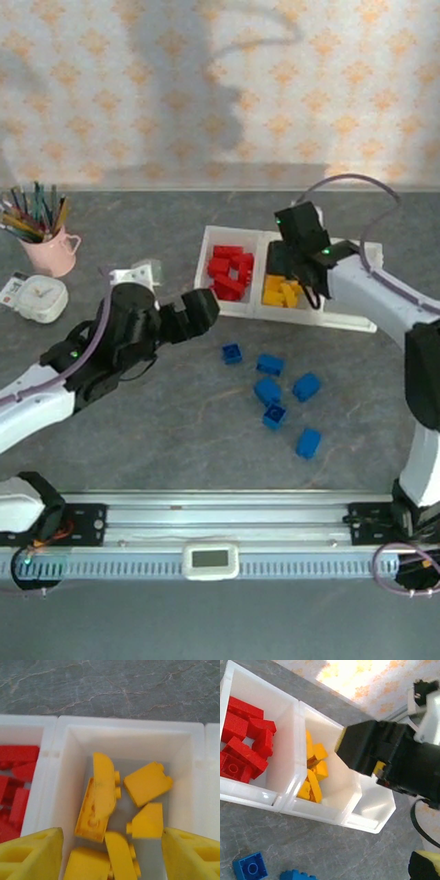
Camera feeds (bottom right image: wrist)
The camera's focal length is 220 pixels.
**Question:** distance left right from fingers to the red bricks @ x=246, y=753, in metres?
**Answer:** 0.081 metres to the left

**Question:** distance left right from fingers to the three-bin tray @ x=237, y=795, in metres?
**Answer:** 0.082 metres to the left

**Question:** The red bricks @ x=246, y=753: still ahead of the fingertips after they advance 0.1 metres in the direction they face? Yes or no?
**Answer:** yes

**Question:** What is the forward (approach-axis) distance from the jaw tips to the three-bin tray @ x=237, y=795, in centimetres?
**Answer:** 16.5 centimetres

